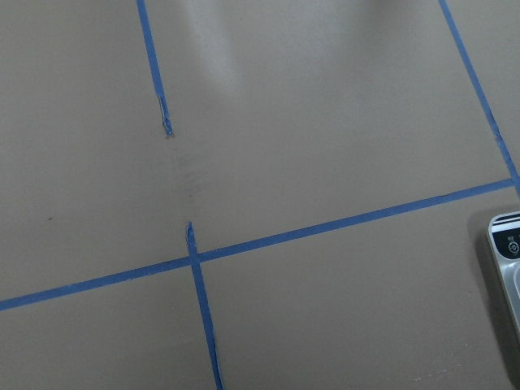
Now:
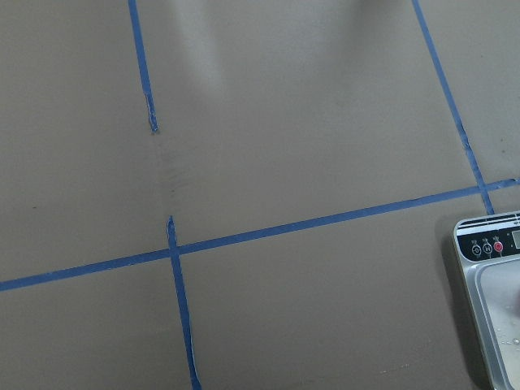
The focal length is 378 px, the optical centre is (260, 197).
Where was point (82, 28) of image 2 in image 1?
[91, 31]
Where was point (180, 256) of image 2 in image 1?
[201, 264]
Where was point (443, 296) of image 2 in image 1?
[479, 297]
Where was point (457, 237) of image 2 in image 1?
[493, 234]
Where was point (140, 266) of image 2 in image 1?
[161, 276]
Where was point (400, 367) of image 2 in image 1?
[437, 374]
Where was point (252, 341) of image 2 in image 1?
[279, 351]
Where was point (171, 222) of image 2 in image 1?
[190, 228]
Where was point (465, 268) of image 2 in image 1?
[503, 267]
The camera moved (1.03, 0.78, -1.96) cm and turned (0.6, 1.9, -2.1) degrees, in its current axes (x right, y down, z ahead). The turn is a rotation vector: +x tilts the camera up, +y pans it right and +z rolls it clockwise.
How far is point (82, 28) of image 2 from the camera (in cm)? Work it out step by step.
Same point in image 1: (91, 31)
Lens distortion: small
Corrected for the turn = (91, 31) rotated by (-0.6, -1.9, 2.1) degrees = (83, 27)
Parallax in x = 83 − 82 = 1 px, too small to triangulate
Depth by eye ≈ 48.7 cm
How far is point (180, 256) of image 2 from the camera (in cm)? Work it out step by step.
Same point in image 1: (201, 264)
Lens distortion: small
Corrected for the turn = (201, 264) rotated by (-0.6, -1.9, 2.1) degrees = (185, 266)
Parallax in y = 266 − 256 = 10 px
Pixels from centre = 266 − 197 = 69 px
Depth = (focal length × move down − pixels from centre × move ahead) / parallax = (378 × 0.78 − 69 × (-1.96)) / 10 = (294.84 − (-135.24)) / 10 = 430.08 / 10 = 43.0 cm
